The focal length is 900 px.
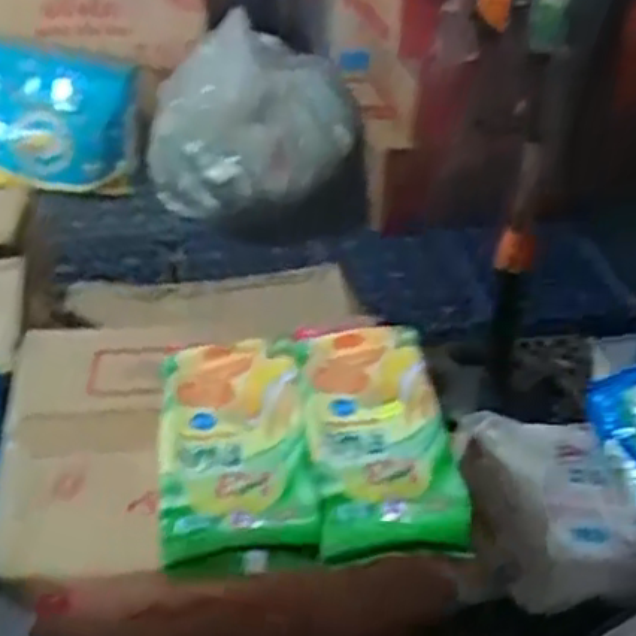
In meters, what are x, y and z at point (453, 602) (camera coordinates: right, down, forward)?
(0.115, 0.242, 0.749)

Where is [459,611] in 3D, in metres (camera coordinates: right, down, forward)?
(0.120, 0.250, 0.750)

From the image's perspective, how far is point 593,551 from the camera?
0.76 meters

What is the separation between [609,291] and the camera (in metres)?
1.76

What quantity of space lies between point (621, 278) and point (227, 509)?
1.31m

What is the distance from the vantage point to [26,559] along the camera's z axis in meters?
0.66

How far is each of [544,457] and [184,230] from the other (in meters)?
1.39

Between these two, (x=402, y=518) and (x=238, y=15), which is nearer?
(x=402, y=518)

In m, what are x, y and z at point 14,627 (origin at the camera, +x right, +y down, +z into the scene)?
(-0.186, 0.190, 0.548)

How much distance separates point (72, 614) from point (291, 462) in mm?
208

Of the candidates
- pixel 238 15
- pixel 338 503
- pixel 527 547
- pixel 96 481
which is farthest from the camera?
pixel 238 15

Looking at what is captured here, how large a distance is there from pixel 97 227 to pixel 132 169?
0.16 meters

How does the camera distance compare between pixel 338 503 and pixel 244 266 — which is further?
pixel 244 266

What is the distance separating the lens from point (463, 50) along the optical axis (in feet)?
3.50

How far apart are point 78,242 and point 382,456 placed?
1.53 meters

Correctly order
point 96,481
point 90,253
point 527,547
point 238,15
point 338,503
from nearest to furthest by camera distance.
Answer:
point 338,503, point 96,481, point 527,547, point 238,15, point 90,253

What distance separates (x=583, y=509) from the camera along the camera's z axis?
0.81 meters

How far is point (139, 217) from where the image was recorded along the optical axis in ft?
6.86

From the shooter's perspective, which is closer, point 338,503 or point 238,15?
point 338,503

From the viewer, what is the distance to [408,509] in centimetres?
63.0

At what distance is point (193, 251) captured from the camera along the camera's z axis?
2.10m

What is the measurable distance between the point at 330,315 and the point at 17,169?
3.490ft

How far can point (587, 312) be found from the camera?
5.931ft
